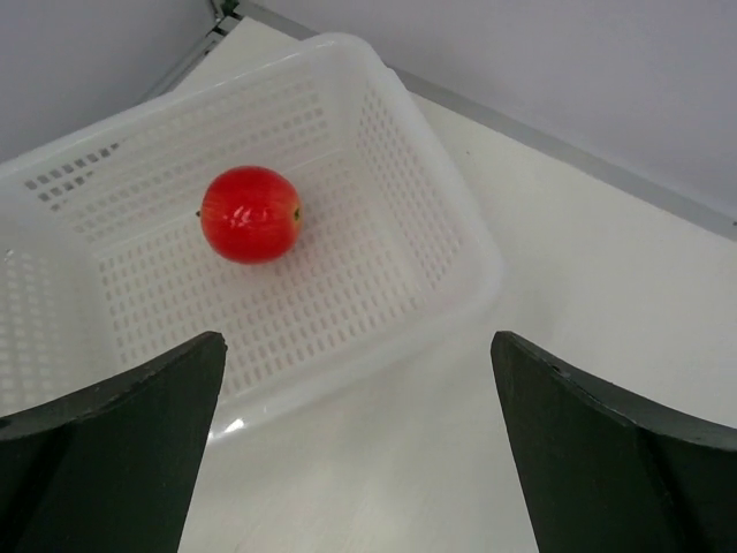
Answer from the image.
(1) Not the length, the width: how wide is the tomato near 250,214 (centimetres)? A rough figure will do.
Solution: 8 cm
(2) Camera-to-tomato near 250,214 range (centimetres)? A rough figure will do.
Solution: 34 cm
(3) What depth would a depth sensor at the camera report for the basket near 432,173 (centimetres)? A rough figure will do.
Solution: 32 cm
